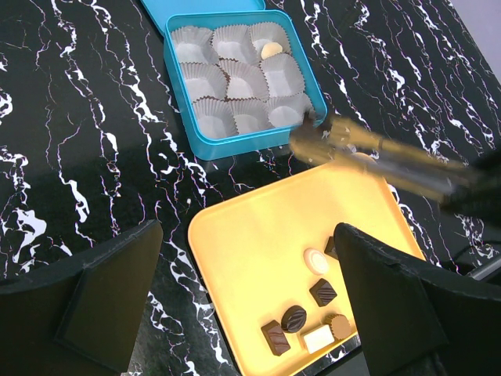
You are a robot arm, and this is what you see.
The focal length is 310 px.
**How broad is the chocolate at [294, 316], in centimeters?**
approx. 2.6 cm

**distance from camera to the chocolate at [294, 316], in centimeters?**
approx. 36.9 cm

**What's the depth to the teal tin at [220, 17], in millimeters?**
approx. 419 mm

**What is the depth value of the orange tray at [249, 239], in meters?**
approx. 0.392 m

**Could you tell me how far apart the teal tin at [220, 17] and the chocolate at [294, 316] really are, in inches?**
approx. 16.0 in

